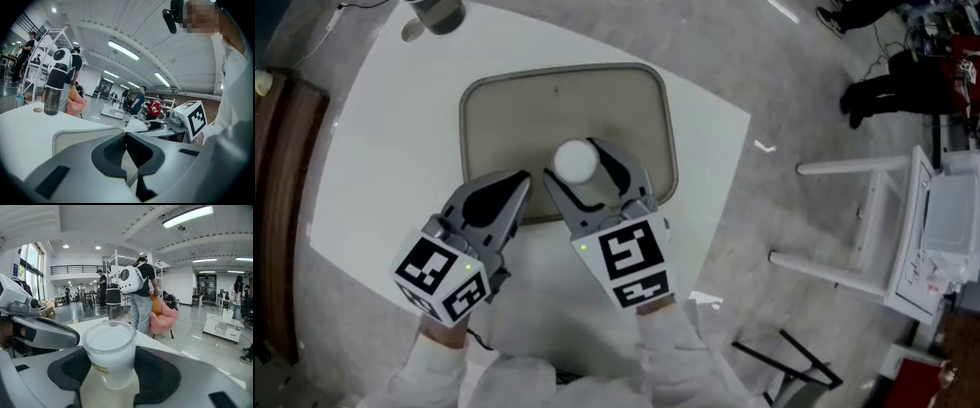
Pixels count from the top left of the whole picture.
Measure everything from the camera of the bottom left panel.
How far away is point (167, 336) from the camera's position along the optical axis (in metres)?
1.63

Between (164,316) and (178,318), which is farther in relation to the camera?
(178,318)

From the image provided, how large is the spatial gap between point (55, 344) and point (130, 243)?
11.117 feet

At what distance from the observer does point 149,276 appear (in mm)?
1286

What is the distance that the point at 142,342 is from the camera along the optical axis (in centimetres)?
30.7

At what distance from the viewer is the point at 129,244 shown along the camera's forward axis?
2.44 metres

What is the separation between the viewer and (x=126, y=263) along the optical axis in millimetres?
2264

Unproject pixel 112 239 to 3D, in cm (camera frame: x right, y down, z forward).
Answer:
(-37.7, -223.4, 209.3)

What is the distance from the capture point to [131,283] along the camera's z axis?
1110mm

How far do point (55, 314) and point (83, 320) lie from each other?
1797 mm

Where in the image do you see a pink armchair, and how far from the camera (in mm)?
(164, 316), 1580 mm

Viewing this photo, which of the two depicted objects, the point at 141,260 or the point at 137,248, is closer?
the point at 141,260

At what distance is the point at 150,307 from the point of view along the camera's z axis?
128.8 cm

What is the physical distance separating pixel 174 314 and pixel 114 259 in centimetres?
194.3

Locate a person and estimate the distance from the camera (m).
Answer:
(144, 307), 1.246 m

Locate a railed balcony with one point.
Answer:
(76,270)

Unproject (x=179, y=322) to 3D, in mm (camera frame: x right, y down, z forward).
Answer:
(1760, 511, 2331)

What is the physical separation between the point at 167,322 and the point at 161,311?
379 mm

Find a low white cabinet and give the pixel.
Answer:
[223,326]

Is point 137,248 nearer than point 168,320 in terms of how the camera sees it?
No

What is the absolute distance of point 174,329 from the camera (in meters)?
1.92
